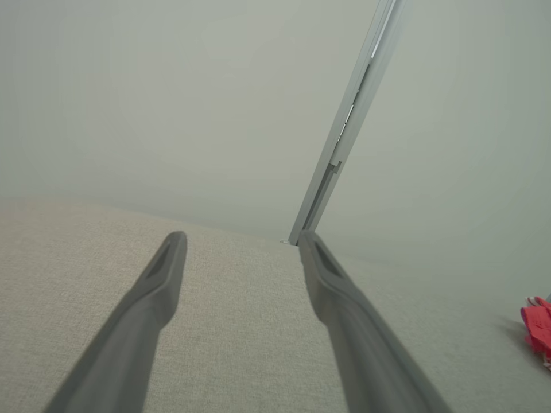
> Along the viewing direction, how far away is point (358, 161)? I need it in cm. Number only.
79.7
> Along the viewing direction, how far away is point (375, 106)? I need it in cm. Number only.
74.9
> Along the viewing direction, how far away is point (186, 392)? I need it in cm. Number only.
20.2
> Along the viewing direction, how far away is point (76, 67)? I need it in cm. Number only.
59.3
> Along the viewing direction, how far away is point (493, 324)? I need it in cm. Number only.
47.6
